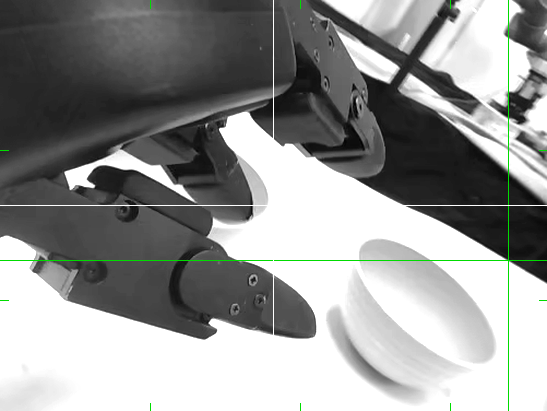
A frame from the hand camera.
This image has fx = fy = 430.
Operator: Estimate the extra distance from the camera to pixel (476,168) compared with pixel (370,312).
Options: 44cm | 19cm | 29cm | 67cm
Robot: 67cm
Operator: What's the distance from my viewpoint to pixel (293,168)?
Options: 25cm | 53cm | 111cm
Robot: 53cm
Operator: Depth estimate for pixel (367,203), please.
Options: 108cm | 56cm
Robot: 56cm
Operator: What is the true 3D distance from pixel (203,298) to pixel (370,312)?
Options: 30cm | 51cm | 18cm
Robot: 18cm
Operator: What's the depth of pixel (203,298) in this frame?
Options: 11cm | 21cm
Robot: 11cm
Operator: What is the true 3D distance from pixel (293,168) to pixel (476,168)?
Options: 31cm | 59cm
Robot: 59cm
